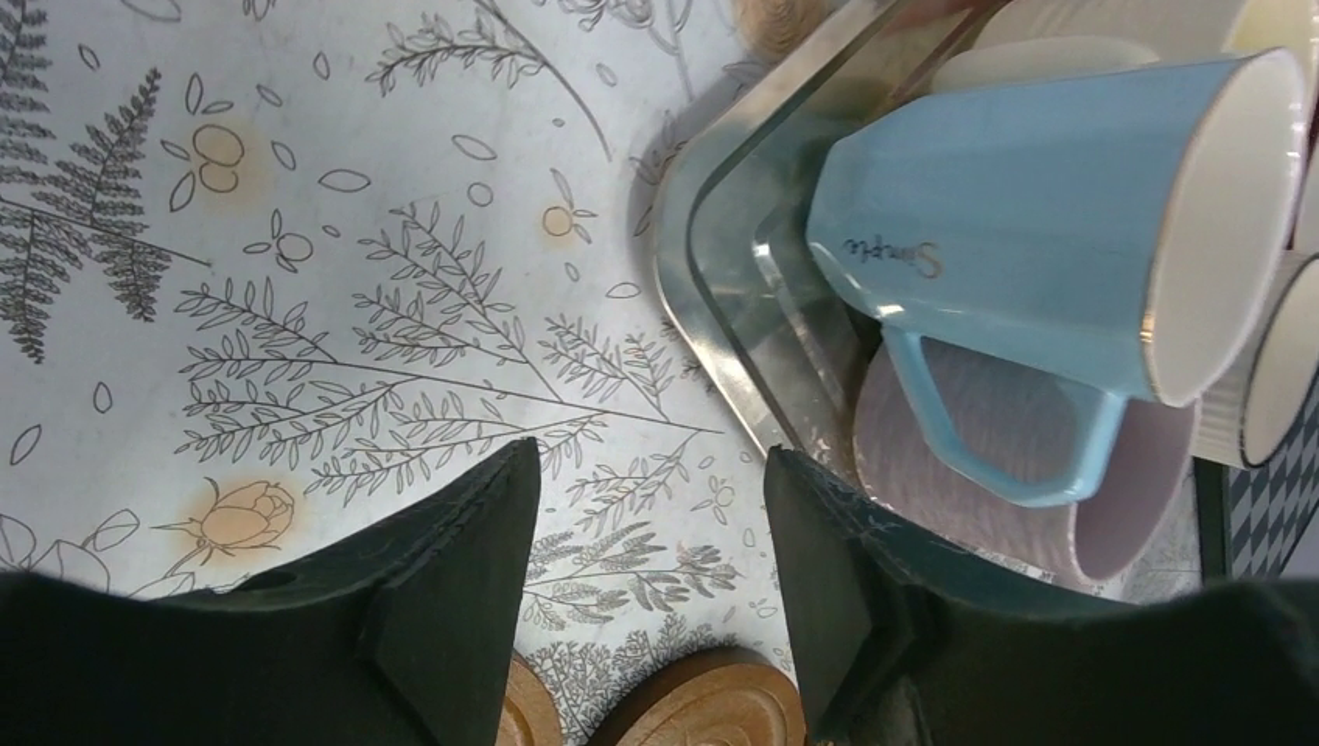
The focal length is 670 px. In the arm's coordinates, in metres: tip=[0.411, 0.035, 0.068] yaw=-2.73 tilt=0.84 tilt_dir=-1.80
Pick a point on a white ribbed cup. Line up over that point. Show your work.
White ribbed cup: at (1252, 400)
Where the gripper would land: (546, 407)
Gap right in the image ≈ 0.236 m
Gap up in the image ≈ -0.009 m
Image right, in the arm's axes = (cos(yaw), sin(yaw)) = (cos(-2.73), sin(-2.73)) = (-0.916, -0.400)
Image up, in the arm's axes = (-sin(yaw), cos(yaw)) = (0.400, -0.916)
Move = gap right × image right + gap up × image up = 0.236 × (-0.916, -0.400) + (-0.009) × (0.400, -0.916) = (-0.220, -0.086) m
New position = tip + move = (0.411, 0.035) + (-0.220, -0.086) = (0.191, -0.051) m
Distance to move = √((-0.220)² + (-0.086)²) = 0.236 m
Lined up already (within 0.02 m)? 0.236 ≥ 0.02, so no
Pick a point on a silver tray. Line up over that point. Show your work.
Silver tray: at (784, 345)
Where the gripper would land: (546, 407)
Gap right in the image ≈ 0.093 m
Gap up in the image ≈ 0.010 m
Image right, in the arm's axes = (cos(yaw), sin(yaw)) = (cos(-2.73), sin(-2.73)) = (-0.916, -0.400)
Image up, in the arm's axes = (-sin(yaw), cos(yaw)) = (0.400, -0.916)
Move = gap right × image right + gap up × image up = 0.093 × (-0.916, -0.400) + 0.010 × (0.400, -0.916) = (-0.081, -0.046) m
New position = tip + move = (0.411, 0.035) + (-0.081, -0.046) = (0.330, -0.011) m
Distance to move = √((-0.081)² + (-0.046)²) = 0.093 m
Lined up already (within 0.02 m)? 0.093 ≥ 0.02, so no
